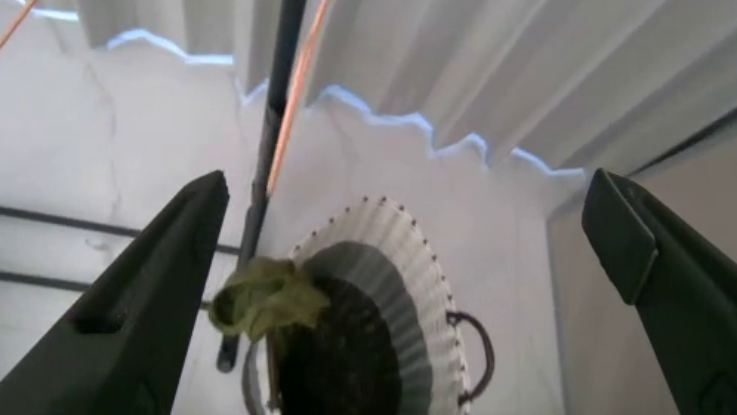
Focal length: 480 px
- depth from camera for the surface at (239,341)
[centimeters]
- Depth: 109.7 centimeters.
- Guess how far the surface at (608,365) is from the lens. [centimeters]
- I'd estimate 118.4 centimeters.
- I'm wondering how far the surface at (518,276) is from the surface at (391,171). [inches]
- 19.0 inches or so.
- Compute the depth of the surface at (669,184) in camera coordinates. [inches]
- 45.4 inches from the camera.
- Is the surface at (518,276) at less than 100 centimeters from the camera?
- no
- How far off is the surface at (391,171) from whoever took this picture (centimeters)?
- 141.1 centimeters.
